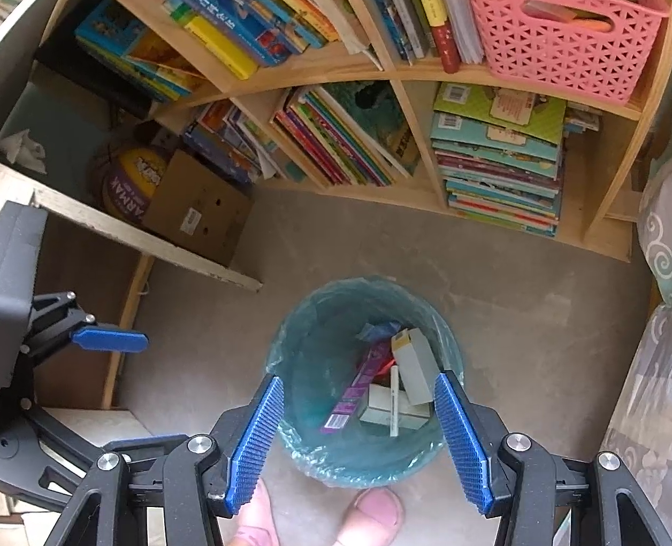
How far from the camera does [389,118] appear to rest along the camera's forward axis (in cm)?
62.3

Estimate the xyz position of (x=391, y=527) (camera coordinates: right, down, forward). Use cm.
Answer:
(9.8, 47.8, 47.3)

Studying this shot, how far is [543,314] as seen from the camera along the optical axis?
0.517 m

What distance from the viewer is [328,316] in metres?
0.445

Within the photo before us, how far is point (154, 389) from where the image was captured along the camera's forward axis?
881 mm

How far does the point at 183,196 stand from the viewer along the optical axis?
0.690 metres

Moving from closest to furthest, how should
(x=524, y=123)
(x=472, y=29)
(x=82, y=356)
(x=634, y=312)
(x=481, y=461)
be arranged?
(x=481, y=461) → (x=472, y=29) → (x=524, y=123) → (x=634, y=312) → (x=82, y=356)

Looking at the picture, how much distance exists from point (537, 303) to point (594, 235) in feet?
0.630

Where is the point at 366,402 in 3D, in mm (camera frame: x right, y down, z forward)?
(46, 197, 468)

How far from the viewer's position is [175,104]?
1.844 feet

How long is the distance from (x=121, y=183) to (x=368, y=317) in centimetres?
59.9

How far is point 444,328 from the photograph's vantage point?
1.056 feet

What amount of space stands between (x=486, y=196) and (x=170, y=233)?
2.194ft

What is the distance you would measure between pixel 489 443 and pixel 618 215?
64.5cm

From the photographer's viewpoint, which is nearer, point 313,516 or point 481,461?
point 481,461

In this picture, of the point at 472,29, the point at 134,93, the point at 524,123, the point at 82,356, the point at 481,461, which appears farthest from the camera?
the point at 82,356

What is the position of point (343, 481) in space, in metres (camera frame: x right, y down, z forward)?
(0.006, 0.238, 0.319)

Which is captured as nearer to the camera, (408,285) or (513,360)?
(513,360)

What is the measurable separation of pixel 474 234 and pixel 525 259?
4.60 inches

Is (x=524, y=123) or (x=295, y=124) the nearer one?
(x=524, y=123)

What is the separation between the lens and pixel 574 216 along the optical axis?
1.674 ft

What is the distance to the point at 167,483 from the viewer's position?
0.199 feet

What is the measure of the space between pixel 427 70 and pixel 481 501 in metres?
0.386
